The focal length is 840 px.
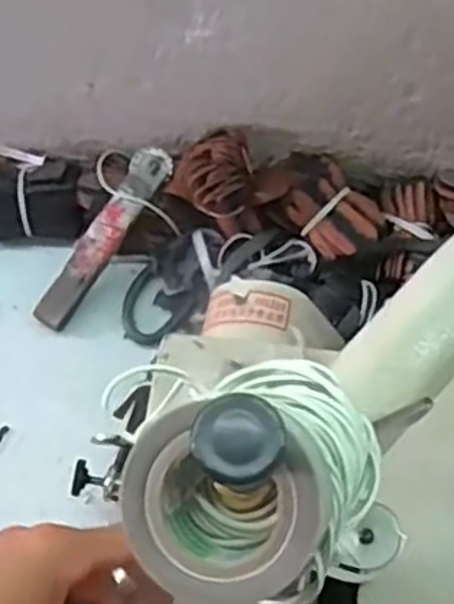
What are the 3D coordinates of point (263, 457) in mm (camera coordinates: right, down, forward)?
(9, 37, 196)

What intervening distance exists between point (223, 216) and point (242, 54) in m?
0.115

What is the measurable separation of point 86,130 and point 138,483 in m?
0.449

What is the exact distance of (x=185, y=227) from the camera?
627mm

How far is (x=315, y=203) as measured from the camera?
60.2 cm

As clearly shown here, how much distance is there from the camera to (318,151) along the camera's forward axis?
24.22 inches

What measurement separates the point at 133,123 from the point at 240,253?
119mm

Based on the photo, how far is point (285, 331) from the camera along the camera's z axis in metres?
0.459

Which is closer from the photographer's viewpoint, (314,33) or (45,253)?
(314,33)

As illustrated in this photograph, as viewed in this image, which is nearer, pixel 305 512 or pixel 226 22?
pixel 305 512

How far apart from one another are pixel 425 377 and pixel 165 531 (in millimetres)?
139

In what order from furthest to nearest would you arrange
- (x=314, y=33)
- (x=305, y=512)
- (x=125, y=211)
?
1. (x=125, y=211)
2. (x=314, y=33)
3. (x=305, y=512)

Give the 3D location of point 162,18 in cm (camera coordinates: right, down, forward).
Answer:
(-3.7, -16.5, 51.8)

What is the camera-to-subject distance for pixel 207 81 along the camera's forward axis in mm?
564

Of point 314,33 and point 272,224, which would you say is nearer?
point 314,33

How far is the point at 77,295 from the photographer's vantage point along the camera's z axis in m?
0.613

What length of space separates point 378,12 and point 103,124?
21.9 cm

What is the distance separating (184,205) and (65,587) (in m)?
0.343

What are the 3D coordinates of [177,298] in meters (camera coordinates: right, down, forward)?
(-0.036, -0.002, 0.623)

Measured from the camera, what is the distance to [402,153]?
1.999 ft

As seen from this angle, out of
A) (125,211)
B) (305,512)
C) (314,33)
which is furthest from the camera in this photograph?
(125,211)

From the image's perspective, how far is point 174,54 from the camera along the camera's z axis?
1.785ft

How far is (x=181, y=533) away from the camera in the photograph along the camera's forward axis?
0.226 metres
